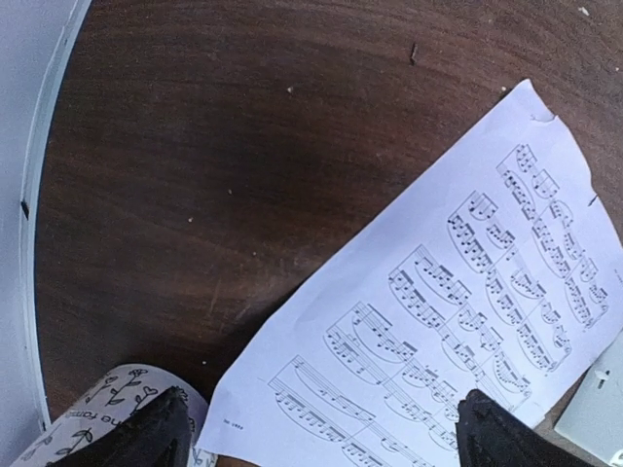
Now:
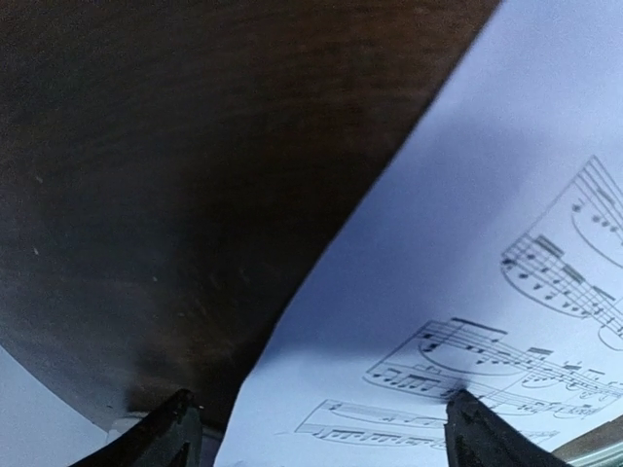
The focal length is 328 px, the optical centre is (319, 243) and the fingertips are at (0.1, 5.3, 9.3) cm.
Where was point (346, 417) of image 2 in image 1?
[300, 381]
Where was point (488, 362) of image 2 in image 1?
[383, 347]
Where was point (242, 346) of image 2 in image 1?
[264, 305]
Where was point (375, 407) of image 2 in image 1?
[319, 373]
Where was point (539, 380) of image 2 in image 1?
[412, 377]
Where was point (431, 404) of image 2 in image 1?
[351, 380]
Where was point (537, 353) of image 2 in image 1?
[408, 348]
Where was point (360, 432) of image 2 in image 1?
[302, 405]
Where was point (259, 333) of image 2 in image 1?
[280, 296]
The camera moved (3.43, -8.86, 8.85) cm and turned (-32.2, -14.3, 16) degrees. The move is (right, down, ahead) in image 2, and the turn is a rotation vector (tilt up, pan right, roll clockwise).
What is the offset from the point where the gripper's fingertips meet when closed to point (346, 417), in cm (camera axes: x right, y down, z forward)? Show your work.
Same point in image 1: (300, 381)
Lens distortion: large, but it has little effect on this depth
With the camera's turn undone = (300, 381) rotated by (32.2, 14.3, -16) degrees = (394, 179)
Disparity in y = 179 - 417 = -238 px
Pixels from centre = 179 - 243 = -64 px
Depth = (focal length * move down - pixels from centre * move ahead) / disparity = (328 * (-8.86) - (-64) * 8.85) / (-238) = (-2906.08 - (-566.4)) / (-238) = -2339.68 / (-238) = 9.8 cm
Right of the camera ~ 0.9 cm
Down from the camera ~ 5.8 cm
From the fingertips = (right, down, depth) - fingertips = (0.9, 5.8, 9.8) - (0.1, 5.3, 9.3) = (0.8, 0.5, 0.5) cm
Would the fingertips close on that exact spot? yes
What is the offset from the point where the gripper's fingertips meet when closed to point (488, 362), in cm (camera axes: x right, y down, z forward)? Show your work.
Same point in image 1: (383, 347)
Lens distortion: large, but it has little effect on this depth
With the camera's turn undone = (383, 347) rotated by (32.2, 14.3, -16) degrees = (477, 123)
Disparity in y = 123 - 362 = -239 px
Pixels from centre = 123 - 243 = -120 px
Depth = (focal length * move down - pixels from centre * move ahead) / disparity = (328 * (-8.86) - (-120) * 8.85) / (-239) = (-2906.08 - (-1062)) / (-239) = -1844.08 / (-239) = 7.7 cm
Right of the camera ~ 4.6 cm
Down from the camera ~ 3.2 cm
From the fingertips = (right, down, depth) - fingertips = (4.6, 3.2, 7.7) - (0.1, 5.3, 9.3) = (4.5, -2.1, -1.6) cm
Would the fingertips close on that exact spot? no
